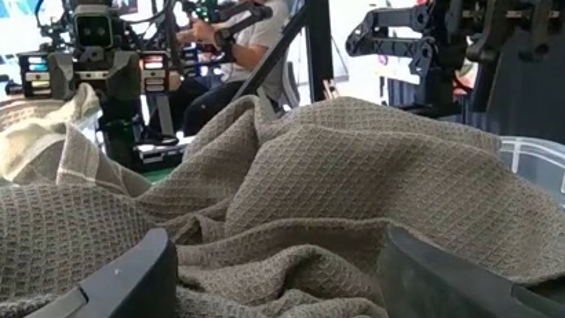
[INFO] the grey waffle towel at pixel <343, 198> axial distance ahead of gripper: 114 millimetres
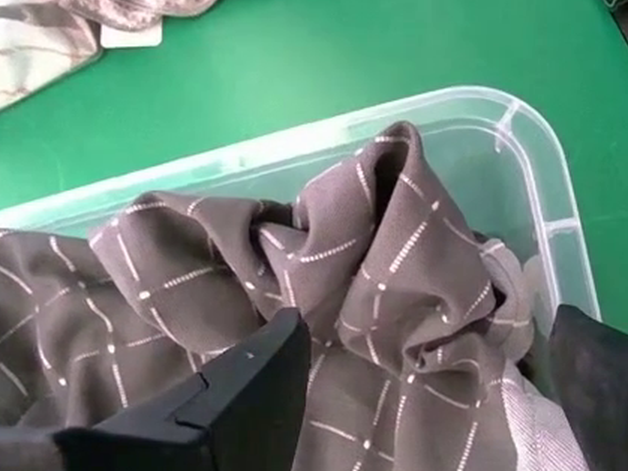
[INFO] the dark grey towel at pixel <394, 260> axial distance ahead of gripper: 49 millimetres
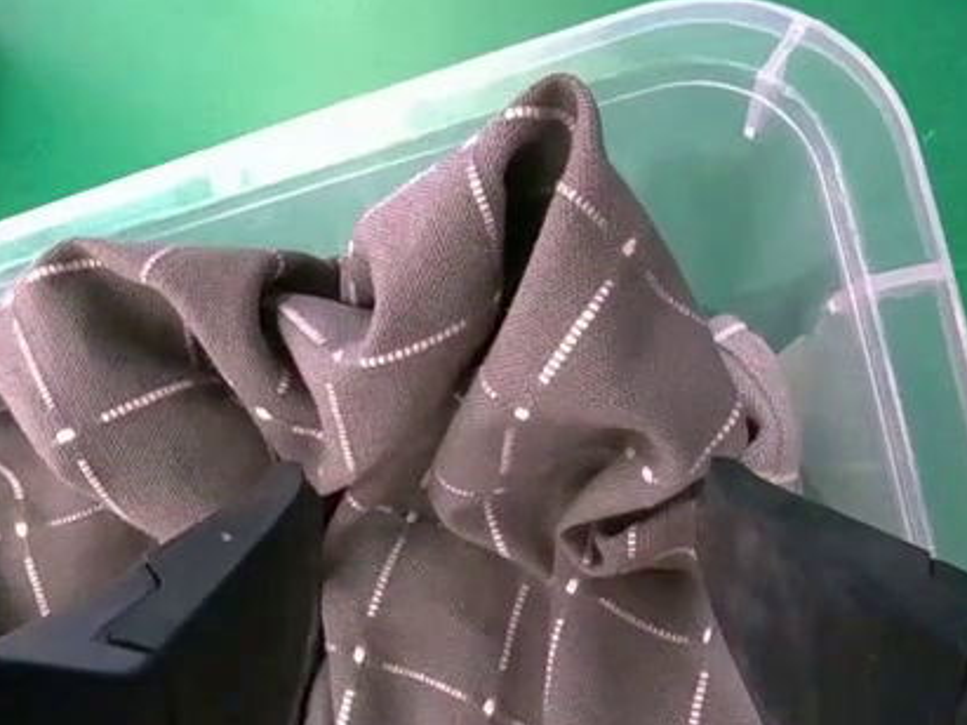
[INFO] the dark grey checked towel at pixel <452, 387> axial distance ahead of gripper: 33 millimetres
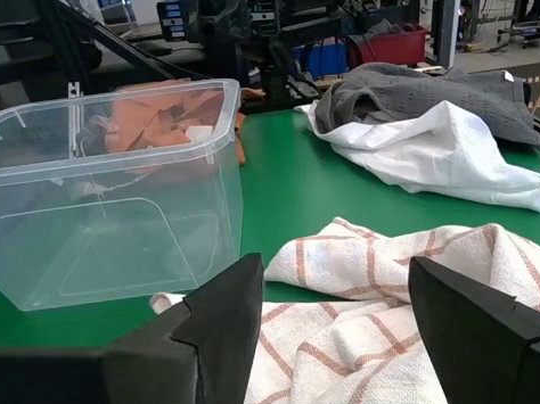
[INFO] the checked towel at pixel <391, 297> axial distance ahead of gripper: 151 millimetres
